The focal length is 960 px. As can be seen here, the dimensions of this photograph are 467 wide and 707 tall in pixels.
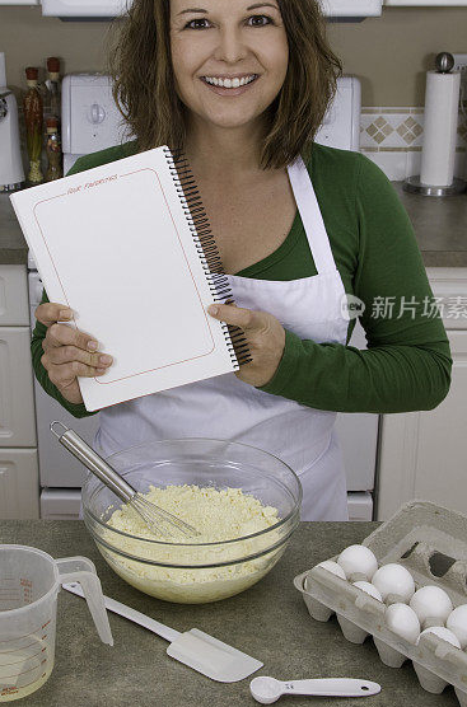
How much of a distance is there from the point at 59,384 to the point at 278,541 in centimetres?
36

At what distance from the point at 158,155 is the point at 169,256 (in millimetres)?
112

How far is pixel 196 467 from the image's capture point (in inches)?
45.0

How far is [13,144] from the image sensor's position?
8.28 feet

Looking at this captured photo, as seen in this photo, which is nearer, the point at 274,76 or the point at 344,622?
the point at 344,622

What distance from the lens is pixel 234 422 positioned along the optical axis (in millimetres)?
1381

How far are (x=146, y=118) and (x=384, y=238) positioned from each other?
38 centimetres

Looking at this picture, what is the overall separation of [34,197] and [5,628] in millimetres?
450

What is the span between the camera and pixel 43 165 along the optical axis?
8.54ft

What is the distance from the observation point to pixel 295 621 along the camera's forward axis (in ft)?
3.15

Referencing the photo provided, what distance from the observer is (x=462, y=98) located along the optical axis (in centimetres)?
263

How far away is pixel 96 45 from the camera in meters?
2.59

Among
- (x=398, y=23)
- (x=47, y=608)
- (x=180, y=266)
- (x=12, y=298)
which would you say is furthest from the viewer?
(x=398, y=23)

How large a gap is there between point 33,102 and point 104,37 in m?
0.26

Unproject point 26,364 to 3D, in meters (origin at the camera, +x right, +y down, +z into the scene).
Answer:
(-0.48, 0.02, 2.21)

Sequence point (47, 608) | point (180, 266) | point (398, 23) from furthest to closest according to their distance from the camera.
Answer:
point (398, 23), point (180, 266), point (47, 608)

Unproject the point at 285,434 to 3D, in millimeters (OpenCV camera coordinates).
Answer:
(74, 115, 1385)

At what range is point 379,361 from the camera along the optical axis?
1.31 meters

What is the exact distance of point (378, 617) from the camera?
2.91ft

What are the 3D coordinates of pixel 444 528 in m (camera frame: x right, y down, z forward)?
(0.22, 0.18, 1.02)

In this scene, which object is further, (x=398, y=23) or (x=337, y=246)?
(x=398, y=23)

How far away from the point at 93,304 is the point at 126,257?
0.24ft

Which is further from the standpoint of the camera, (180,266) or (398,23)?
(398,23)
